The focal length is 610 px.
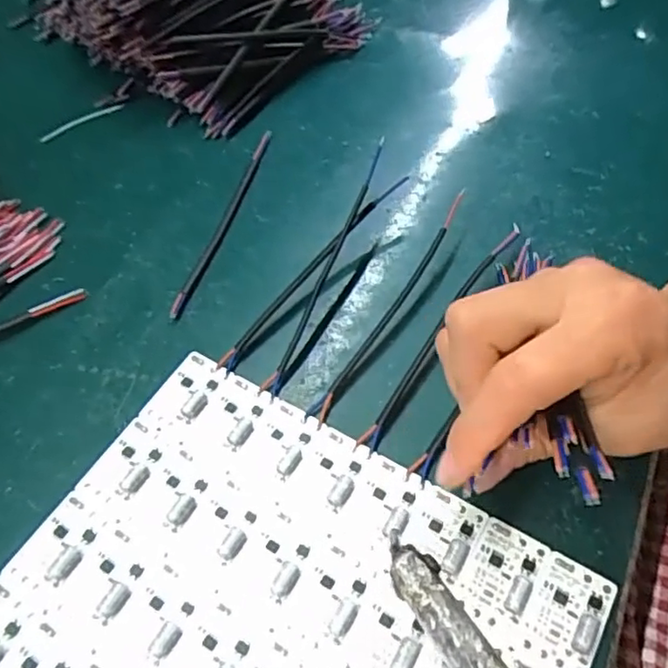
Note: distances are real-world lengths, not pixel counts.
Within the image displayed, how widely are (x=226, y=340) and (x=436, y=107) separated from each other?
0.677 feet

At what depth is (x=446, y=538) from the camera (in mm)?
238

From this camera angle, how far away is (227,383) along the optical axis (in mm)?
280

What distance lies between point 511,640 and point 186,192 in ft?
0.901

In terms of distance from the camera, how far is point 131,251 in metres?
0.326

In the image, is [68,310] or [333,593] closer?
[333,593]

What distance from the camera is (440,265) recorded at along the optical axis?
31.4cm

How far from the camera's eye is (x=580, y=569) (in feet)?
0.754

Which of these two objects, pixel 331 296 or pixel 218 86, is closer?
pixel 331 296

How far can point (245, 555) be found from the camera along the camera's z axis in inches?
9.37

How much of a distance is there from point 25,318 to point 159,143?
0.138 meters

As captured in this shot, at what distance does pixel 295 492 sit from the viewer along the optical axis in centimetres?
25.2

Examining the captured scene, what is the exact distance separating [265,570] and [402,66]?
0.330 metres

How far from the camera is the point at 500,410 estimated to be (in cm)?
20.2

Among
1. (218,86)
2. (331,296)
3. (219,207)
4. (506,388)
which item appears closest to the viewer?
(506,388)

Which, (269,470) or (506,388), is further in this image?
(269,470)

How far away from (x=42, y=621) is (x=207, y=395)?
4.19 inches

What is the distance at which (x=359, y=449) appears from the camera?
26.1 cm

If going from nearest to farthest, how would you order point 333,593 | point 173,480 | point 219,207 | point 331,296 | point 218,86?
point 333,593
point 173,480
point 331,296
point 219,207
point 218,86

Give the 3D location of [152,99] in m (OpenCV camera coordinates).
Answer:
(-0.116, -0.149, 0.390)

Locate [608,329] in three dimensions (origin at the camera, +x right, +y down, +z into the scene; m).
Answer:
(0.087, -0.002, 0.195)

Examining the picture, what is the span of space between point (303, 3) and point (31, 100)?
0.623 feet

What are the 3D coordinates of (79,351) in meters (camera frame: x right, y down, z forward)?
(-0.122, 0.009, 0.294)
